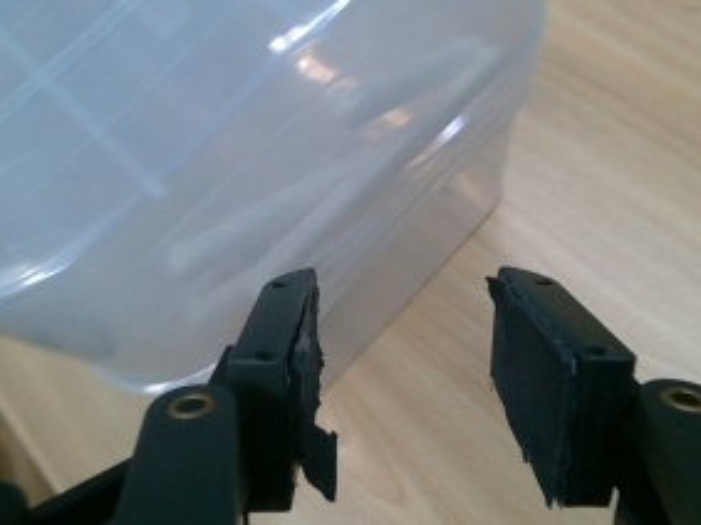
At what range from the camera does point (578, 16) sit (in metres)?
0.309

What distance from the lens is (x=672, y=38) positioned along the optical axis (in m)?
0.292

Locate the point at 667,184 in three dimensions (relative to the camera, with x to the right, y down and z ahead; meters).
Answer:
(0.158, -0.039, 0.263)

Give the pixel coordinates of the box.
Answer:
(147, 137)

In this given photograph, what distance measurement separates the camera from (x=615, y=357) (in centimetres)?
6.9

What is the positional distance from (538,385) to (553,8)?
0.988 feet

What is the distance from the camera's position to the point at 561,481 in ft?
0.244

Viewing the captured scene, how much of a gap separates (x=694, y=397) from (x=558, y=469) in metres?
0.020

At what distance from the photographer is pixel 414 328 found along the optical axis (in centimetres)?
26.1

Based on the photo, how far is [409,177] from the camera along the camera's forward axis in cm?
16.9

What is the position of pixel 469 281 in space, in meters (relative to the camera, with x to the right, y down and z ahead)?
(0.059, 0.009, 0.264)

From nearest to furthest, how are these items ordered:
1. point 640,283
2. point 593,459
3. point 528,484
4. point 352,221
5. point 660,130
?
point 593,459, point 352,221, point 528,484, point 640,283, point 660,130

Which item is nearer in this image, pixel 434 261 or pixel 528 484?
pixel 528 484

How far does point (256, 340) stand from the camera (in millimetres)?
78

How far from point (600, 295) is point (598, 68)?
132mm

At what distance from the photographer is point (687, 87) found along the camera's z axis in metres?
0.280

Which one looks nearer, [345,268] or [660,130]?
[345,268]

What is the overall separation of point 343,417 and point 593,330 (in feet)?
0.623
